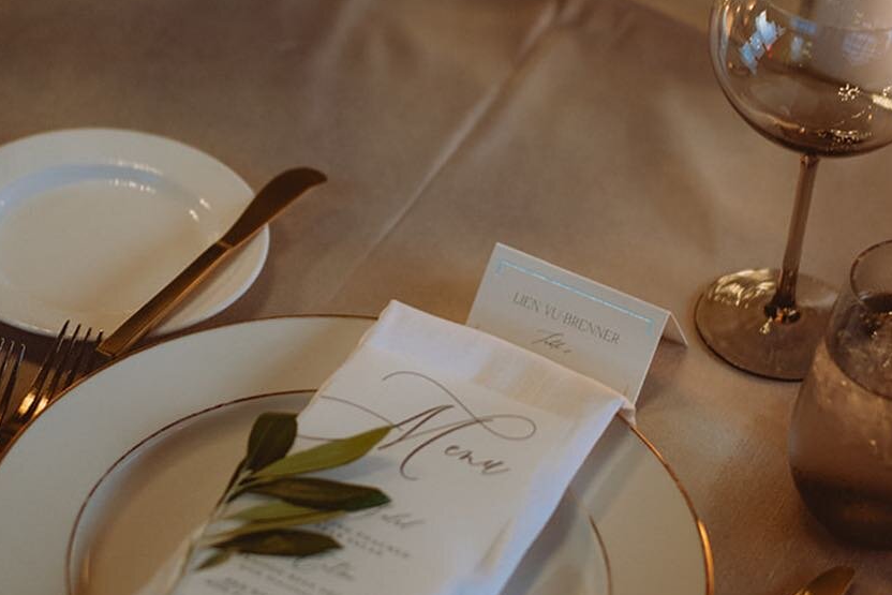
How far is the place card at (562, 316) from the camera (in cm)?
95.1
